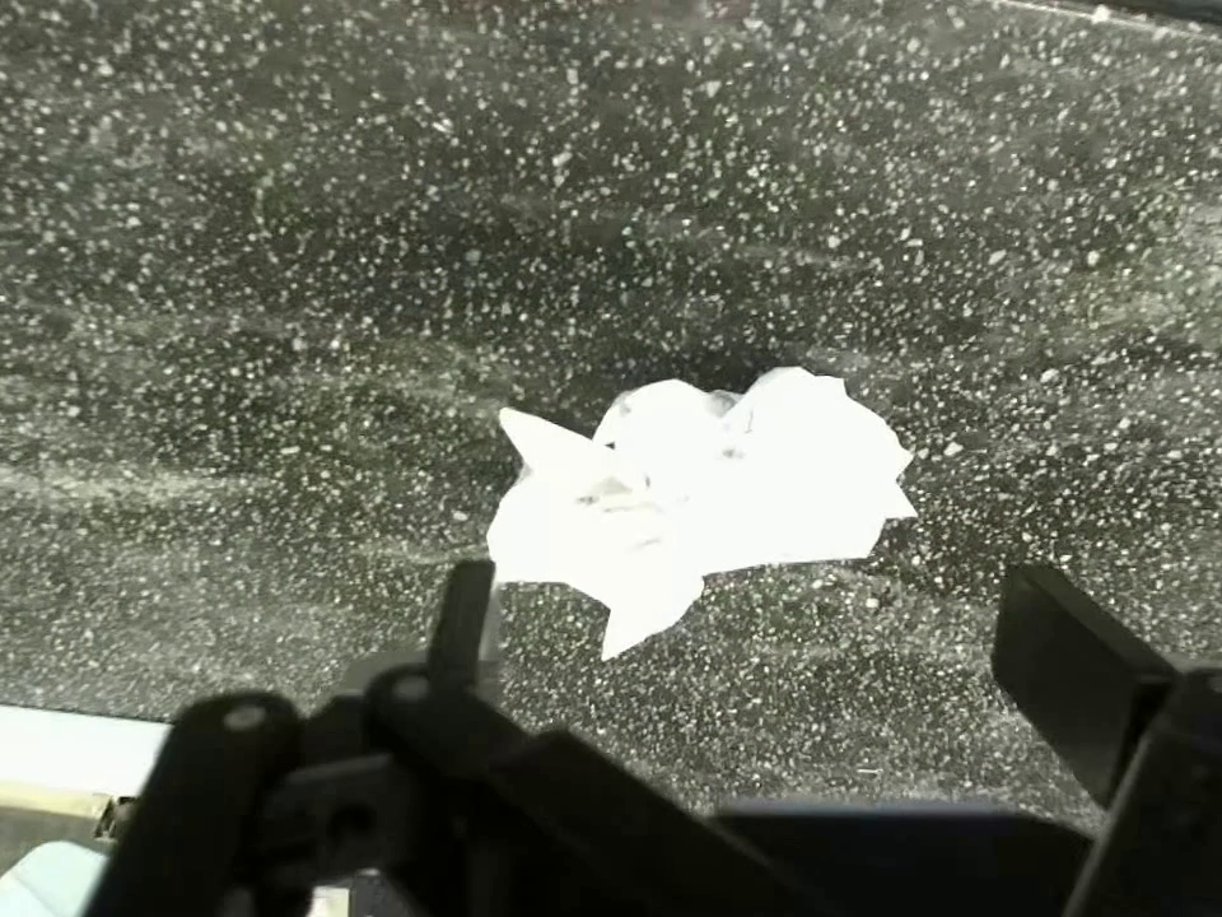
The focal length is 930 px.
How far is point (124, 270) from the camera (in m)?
0.284
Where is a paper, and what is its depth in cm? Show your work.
Pixel: (773, 490)
Edge pixels: (488, 545), (901, 474)
Span in the image = √((901 − 488)² + (545 − 474)²) = 419 px
True span ≈ 13.3 cm
Depth = focal length × true span ÷ span in the image = 930 × 13.3 ÷ 419 = 29.5 cm
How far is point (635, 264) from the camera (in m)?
0.276
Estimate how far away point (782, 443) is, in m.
0.266
